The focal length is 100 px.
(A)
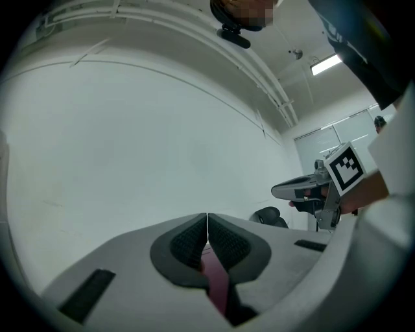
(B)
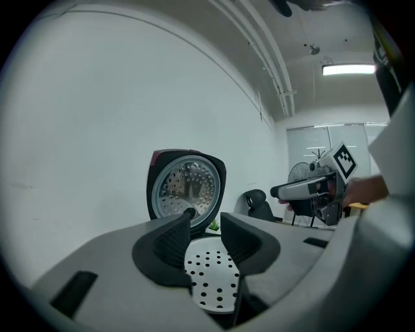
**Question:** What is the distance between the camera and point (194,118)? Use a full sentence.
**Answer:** Seen from the camera, point (194,118) lies at a depth of 516 millimetres.

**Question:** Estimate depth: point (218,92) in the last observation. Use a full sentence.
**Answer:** From the lens, point (218,92) in the last observation is about 671 millimetres away.

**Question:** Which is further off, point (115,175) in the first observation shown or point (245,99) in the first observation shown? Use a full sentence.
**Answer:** Checking point (115,175) in the first observation shown against point (245,99) in the first observation shown, the farther from the camera turns out to be point (245,99) in the first observation shown.

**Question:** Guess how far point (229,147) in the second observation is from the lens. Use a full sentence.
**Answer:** Point (229,147) in the second observation is at a depth of 731 millimetres.

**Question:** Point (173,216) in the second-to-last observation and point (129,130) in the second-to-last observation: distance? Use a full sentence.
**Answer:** Point (129,130) in the second-to-last observation lies at a distance from point (173,216) in the second-to-last observation of about 509 millimetres.

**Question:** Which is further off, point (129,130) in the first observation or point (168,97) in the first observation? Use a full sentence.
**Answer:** Checking point (129,130) in the first observation against point (168,97) in the first observation, the farther from the camera turns out to be point (168,97) in the first observation.

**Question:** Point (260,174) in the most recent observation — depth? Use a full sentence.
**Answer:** The picture puts point (260,174) in the most recent observation at a depth of 1199 millimetres.

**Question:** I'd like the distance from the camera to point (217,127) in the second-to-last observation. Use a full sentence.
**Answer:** Along the camera's viewing axis, point (217,127) in the second-to-last observation is 819 millimetres out.

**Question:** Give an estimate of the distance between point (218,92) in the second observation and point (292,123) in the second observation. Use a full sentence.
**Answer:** distance from point (218,92) in the second observation to point (292,123) in the second observation is roughly 2574 millimetres

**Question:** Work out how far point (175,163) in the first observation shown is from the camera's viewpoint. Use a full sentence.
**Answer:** The camera is separated from point (175,163) in the first observation shown by 533 millimetres.

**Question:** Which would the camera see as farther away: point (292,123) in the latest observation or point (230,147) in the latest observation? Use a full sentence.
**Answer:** Given point (292,123) in the latest observation and point (230,147) in the latest observation, the farther one from the lens is point (292,123) in the latest observation.

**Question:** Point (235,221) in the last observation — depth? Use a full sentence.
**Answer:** Point (235,221) in the last observation sits 86 millimetres from the camera.

